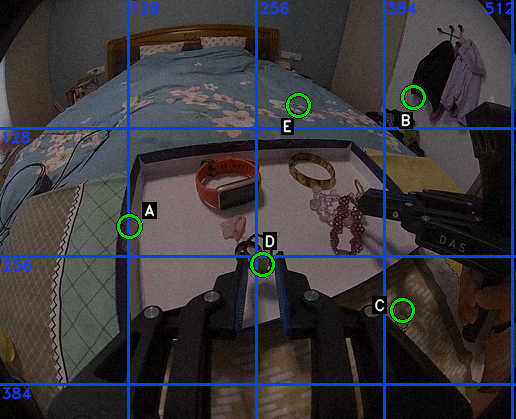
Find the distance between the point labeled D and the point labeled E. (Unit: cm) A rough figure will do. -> 79 centimetres
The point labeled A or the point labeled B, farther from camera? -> The point labeled B
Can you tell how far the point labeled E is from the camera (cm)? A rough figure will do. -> 75 centimetres
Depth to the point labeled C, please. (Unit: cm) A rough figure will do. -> 13 centimetres
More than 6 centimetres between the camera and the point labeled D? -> Yes
